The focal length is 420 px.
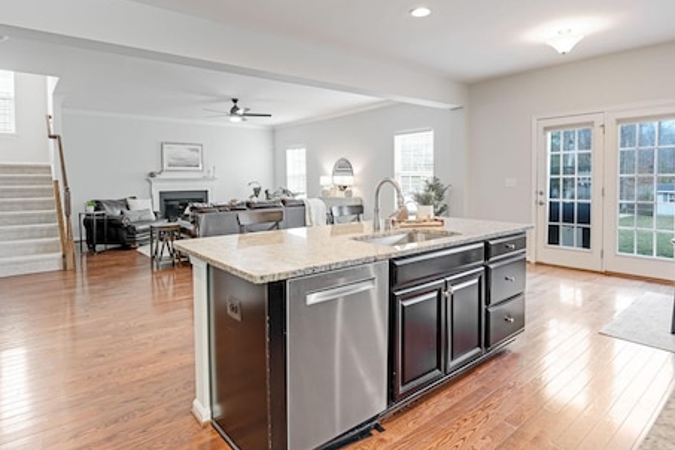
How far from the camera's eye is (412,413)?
232cm

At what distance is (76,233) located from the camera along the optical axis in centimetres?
822

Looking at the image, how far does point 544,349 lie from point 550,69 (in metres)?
3.82

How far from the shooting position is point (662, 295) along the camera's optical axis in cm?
430

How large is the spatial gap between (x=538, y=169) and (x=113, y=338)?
5.21 m

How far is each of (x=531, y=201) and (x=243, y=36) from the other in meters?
4.21

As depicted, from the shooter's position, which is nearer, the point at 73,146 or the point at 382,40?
the point at 382,40

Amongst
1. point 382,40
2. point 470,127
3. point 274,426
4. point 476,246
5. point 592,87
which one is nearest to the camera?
point 274,426

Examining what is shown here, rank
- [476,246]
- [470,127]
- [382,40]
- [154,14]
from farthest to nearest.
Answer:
[470,127], [382,40], [154,14], [476,246]

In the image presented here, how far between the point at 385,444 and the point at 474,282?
1069 millimetres

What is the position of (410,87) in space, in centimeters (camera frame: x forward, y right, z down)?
(530, 92, -177)

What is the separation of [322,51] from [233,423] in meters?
3.63

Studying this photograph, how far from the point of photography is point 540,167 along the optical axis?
18.4 feet

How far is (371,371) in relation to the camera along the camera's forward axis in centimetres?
206

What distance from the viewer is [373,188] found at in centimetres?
838

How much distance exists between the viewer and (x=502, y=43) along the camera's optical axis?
14.2ft

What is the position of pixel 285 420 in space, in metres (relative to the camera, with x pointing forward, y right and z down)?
(1.75, -0.21, 0.78)

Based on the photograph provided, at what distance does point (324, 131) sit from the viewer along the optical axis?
946cm

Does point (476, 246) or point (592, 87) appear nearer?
point (476, 246)

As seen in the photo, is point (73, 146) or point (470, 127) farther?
point (73, 146)

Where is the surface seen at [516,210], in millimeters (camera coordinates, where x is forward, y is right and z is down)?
(5879, 2440, -215)

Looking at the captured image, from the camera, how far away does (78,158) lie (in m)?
8.21

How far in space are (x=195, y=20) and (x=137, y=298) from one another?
2.77 m
